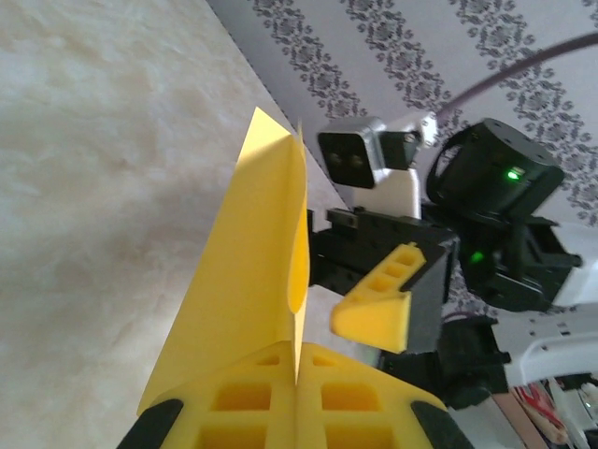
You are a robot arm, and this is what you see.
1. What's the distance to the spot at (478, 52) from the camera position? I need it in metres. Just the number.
0.58
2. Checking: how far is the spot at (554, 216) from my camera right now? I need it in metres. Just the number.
0.62
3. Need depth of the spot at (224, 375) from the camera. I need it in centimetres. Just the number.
7
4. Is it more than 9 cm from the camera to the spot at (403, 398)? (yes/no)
No.
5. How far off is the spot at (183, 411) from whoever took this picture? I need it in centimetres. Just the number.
6
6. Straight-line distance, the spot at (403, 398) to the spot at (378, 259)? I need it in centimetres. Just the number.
19
